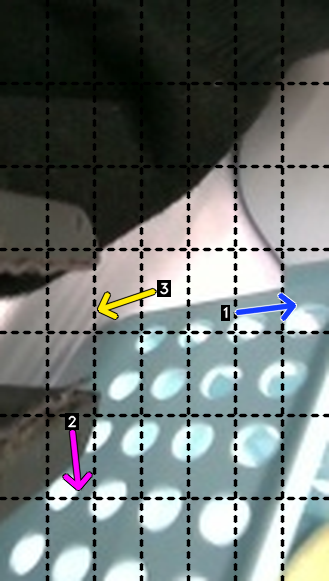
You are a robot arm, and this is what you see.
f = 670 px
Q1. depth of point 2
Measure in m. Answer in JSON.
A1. {"value_m": 0.145}

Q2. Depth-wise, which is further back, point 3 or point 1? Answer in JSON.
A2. {"value": "point 3"}

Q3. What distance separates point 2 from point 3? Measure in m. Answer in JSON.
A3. {"value_m": 0.058}

